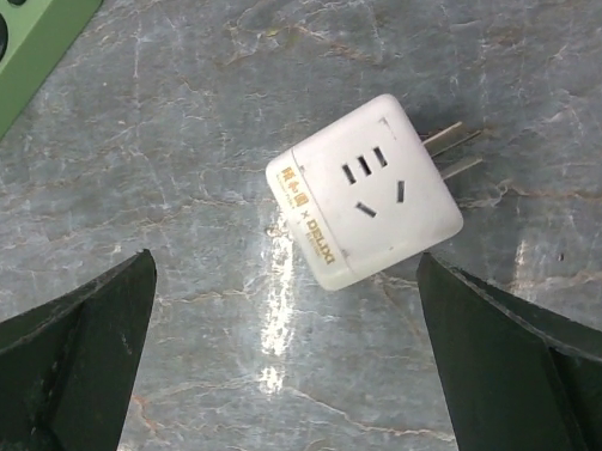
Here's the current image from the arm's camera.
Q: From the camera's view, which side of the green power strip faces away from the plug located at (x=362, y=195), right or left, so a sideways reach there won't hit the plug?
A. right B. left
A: B. left
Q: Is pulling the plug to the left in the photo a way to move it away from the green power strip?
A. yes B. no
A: B. no
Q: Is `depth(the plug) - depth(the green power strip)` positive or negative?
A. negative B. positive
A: A. negative
